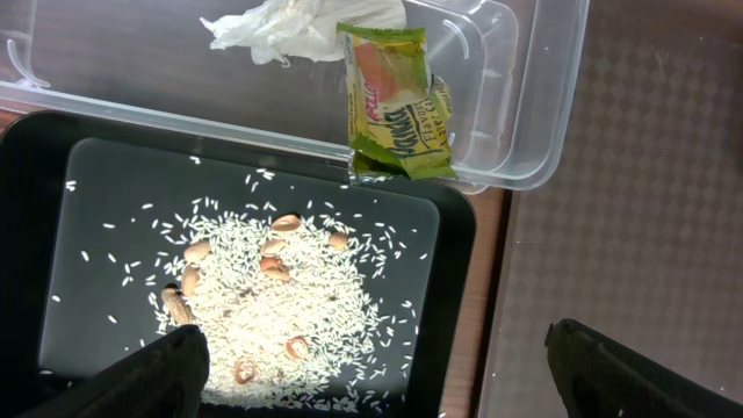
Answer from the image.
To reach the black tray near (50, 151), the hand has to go left.
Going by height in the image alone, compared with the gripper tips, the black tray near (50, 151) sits higher.
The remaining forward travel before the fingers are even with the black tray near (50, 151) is 14.2 cm.
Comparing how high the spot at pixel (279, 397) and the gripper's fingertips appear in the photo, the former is lower.
